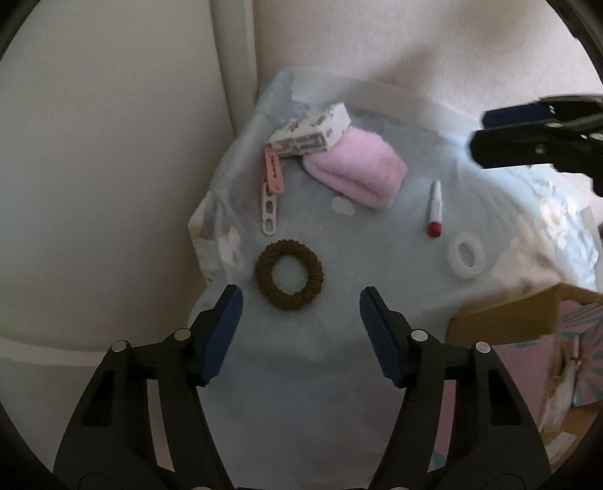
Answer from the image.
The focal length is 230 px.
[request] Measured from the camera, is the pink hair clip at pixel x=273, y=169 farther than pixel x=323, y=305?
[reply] Yes
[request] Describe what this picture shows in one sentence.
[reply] Black gripper fingers hover over a pale blue covering with a few small items scattered on it, beside an open cardboard box.
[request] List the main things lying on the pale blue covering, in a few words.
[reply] Brown ring, pink cloth, small printed box, hair clips, red-ended tube, white ring
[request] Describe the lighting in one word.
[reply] Dim
